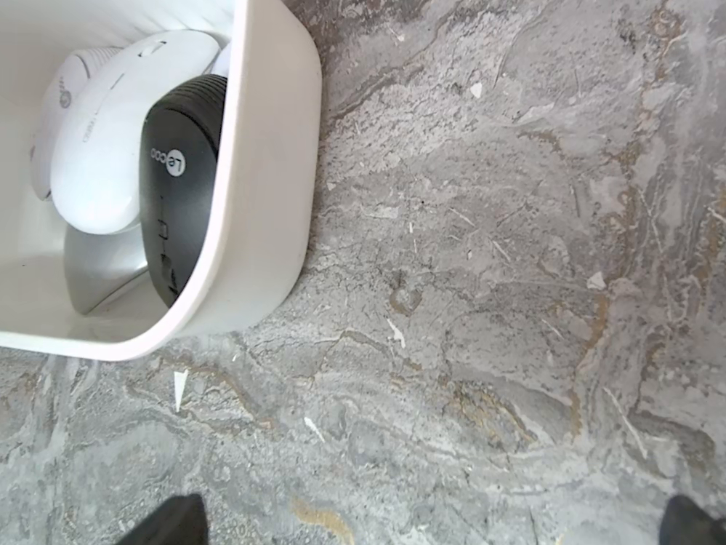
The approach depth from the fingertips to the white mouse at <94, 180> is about 13.8 centimeters.
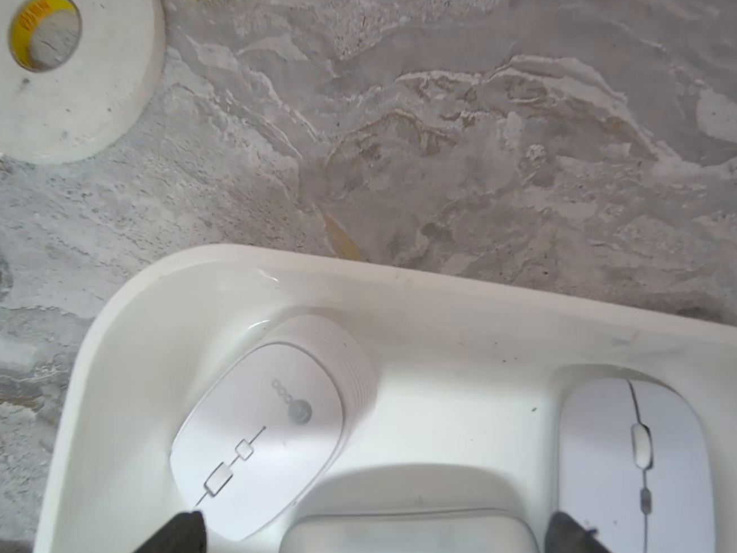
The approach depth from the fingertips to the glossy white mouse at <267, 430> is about 5.4 centimeters.
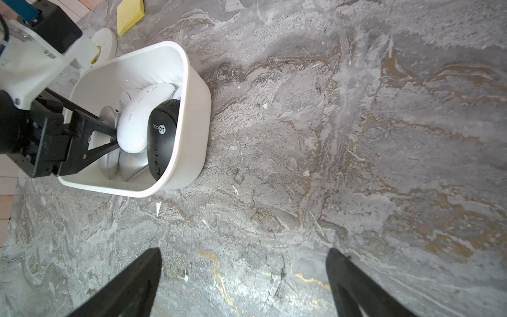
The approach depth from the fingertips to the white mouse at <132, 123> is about 15.3 centimeters.
